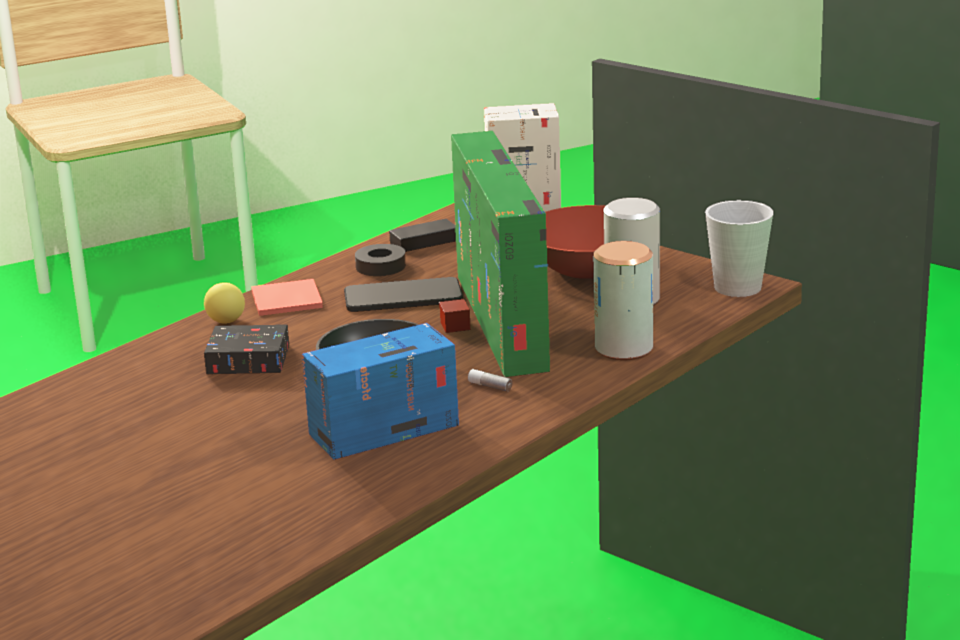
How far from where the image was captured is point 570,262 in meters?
2.208

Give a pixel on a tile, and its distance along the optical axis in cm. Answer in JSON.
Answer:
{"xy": [286, 297], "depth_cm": 222.0}

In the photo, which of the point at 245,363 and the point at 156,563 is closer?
the point at 156,563

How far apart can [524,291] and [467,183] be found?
204mm

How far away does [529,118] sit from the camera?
2323mm

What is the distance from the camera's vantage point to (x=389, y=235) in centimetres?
238.6

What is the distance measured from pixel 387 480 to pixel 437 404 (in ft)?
0.388

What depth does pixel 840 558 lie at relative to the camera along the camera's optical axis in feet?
8.891

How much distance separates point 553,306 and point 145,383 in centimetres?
49.9

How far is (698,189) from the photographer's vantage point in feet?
8.711

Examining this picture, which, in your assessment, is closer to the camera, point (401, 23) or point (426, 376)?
point (426, 376)

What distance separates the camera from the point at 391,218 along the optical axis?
179.58 inches

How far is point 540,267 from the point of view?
1.959 metres

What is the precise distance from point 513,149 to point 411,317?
0.306 m

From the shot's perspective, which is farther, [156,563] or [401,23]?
[401,23]

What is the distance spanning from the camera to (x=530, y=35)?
482.7 centimetres

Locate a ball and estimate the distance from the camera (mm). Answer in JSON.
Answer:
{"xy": [224, 303], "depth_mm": 2143}

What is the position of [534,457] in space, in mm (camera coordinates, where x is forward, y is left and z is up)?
(1873, -57, -143)

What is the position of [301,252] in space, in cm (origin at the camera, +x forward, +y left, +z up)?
(437.1, 43.5, 16.4)
